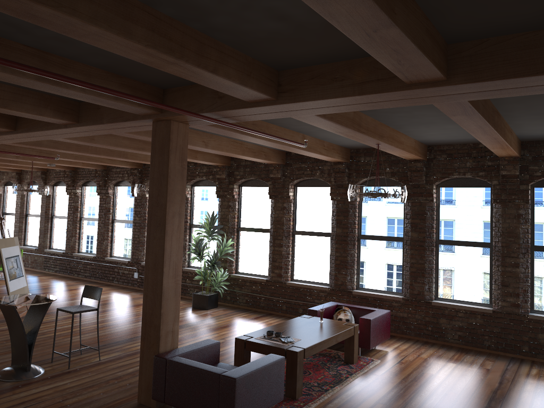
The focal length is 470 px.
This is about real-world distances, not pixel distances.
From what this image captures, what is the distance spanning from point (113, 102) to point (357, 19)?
2941 millimetres

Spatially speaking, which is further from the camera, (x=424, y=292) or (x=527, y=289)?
(x=424, y=292)

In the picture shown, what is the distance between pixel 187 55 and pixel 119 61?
1182mm

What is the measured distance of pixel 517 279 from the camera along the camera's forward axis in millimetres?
7414

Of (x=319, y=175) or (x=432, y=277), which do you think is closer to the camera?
(x=432, y=277)

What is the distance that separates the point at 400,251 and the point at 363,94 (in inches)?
216

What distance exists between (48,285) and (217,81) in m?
10.6

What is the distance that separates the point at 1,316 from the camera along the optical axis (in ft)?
28.5

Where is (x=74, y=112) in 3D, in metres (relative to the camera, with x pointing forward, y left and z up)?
(5.79, 2.43, 0.86)

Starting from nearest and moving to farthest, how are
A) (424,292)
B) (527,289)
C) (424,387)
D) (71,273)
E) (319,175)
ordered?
(424,387)
(527,289)
(424,292)
(319,175)
(71,273)

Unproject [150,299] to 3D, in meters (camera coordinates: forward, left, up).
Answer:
(5.11, 1.32, -1.27)

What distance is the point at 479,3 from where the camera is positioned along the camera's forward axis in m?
2.77

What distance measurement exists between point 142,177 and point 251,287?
434 cm

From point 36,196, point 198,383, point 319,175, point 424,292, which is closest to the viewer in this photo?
point 198,383

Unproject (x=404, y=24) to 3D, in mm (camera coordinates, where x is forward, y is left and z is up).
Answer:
(2589, -726, 870)

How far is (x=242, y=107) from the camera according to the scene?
4447 mm

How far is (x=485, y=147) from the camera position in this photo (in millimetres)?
7768

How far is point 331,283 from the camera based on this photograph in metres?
9.21

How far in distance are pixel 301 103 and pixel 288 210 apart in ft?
19.2

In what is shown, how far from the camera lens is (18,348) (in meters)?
5.82

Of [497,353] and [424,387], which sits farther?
[497,353]

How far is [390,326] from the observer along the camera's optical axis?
8457mm

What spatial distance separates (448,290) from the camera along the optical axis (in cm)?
813
